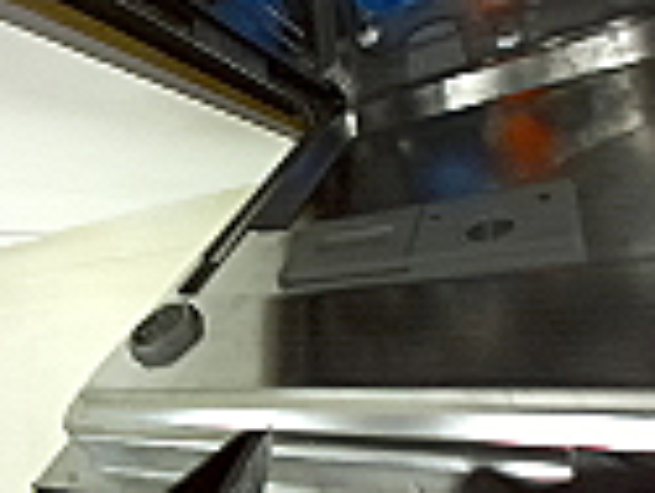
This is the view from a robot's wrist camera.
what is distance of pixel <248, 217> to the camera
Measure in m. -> Approximately 0.503 meters.
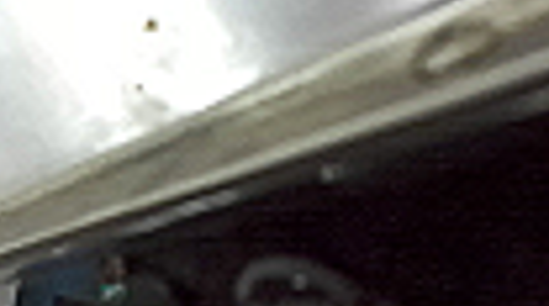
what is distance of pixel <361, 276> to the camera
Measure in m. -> Approximately 0.068 meters.
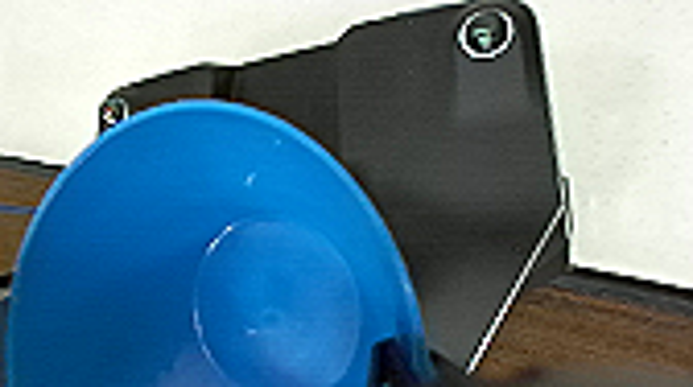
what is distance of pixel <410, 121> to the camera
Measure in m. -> Approximately 0.424 meters.
